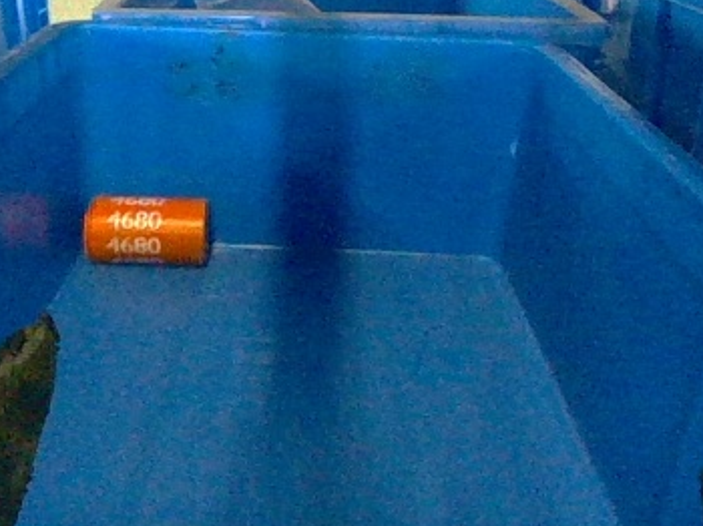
Edge to edge, how wide is the orange cap in metres?
0.043 m
How long is the orange cap, measured along its longest visible side in metres?
0.082 m
Tell me how far into the scene the orange cap sits, measured from the camera. Answer in metres.
0.520 m
